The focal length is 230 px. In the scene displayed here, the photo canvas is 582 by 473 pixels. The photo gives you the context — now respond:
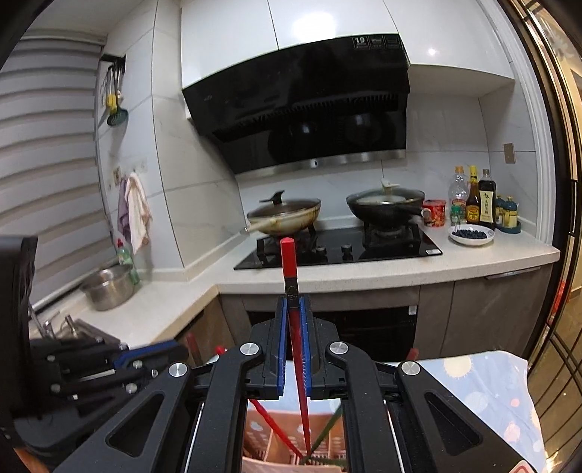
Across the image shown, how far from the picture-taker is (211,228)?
1016 mm

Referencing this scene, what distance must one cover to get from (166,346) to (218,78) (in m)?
0.95

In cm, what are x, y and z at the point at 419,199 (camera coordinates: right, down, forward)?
(46.3, -14.0, 73.7)

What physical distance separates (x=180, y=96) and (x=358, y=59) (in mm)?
743

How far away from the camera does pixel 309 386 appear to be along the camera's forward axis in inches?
2.43

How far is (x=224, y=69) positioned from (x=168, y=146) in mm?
374

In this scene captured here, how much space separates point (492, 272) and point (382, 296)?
0.38 m

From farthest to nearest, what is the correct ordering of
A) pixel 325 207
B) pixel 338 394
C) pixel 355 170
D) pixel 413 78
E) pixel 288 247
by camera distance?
pixel 325 207 → pixel 355 170 → pixel 413 78 → pixel 288 247 → pixel 338 394

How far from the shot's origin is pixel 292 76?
0.70 metres

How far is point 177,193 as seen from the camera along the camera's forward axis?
2.664 ft

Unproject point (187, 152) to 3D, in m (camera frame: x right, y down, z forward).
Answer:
(-0.440, -0.359, 0.869)

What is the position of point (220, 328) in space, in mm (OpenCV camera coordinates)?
(-262, 336, 782)

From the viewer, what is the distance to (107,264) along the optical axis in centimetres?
84.3

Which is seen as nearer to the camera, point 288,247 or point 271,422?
point 288,247

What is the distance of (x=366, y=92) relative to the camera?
2.256 feet

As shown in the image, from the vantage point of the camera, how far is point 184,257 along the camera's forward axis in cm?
82.0

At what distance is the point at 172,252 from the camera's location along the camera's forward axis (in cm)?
80.7

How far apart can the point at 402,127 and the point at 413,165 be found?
23.7cm

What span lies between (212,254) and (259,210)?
287mm

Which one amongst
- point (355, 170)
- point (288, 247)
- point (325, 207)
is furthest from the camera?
point (325, 207)

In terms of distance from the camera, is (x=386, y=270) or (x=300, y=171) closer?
(x=386, y=270)

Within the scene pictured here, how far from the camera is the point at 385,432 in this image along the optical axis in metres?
0.04

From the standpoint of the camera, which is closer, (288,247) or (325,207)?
(288,247)
